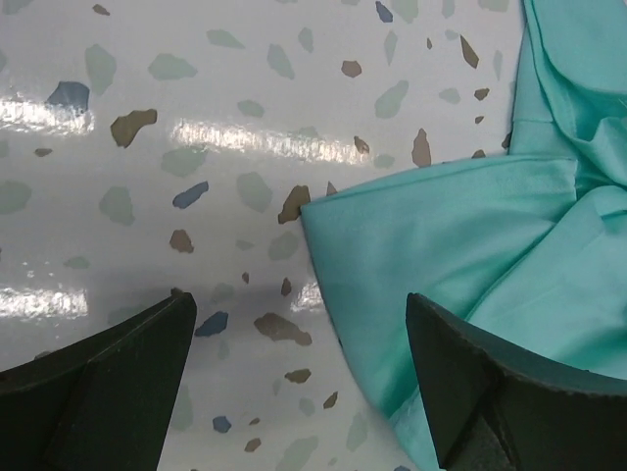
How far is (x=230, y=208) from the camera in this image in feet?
0.541

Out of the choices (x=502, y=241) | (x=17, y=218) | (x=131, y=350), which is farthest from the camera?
(x=502, y=241)

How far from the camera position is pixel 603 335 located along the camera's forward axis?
0.231m

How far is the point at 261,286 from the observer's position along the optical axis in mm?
175

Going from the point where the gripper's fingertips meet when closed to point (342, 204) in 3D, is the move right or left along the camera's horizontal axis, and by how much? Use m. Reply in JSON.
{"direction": "right", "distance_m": 0.019}

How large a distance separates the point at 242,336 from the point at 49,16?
142 millimetres

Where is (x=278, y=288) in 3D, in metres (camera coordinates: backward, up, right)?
(-0.179, -0.023, -0.019)

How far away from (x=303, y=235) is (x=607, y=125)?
7.15 inches

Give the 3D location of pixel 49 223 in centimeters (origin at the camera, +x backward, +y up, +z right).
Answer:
(-14.0, 0.6, -10.1)

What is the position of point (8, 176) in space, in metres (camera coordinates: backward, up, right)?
(-0.134, 0.022, -0.110)

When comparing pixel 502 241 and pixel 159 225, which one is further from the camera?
pixel 502 241

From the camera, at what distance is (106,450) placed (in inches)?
3.38

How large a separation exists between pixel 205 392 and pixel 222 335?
0.027m

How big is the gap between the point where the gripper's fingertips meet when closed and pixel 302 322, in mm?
41

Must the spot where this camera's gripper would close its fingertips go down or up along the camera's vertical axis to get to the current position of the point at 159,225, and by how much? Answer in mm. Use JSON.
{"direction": "up", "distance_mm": 30}

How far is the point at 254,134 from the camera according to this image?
6.47 inches

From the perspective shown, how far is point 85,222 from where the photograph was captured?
0.475ft

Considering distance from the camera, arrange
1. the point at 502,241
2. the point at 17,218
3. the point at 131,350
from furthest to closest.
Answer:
the point at 502,241, the point at 17,218, the point at 131,350

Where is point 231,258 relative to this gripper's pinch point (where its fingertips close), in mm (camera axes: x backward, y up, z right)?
(-20, 16, -31)

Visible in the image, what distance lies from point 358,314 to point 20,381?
14.3 cm

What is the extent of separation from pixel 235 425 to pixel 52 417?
0.412ft

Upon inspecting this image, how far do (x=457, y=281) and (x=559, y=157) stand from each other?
0.093m

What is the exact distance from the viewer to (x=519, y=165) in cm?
21.3

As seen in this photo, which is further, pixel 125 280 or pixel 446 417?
pixel 125 280

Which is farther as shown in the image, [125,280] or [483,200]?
[483,200]

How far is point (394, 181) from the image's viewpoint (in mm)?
193

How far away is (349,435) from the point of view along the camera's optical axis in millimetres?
206
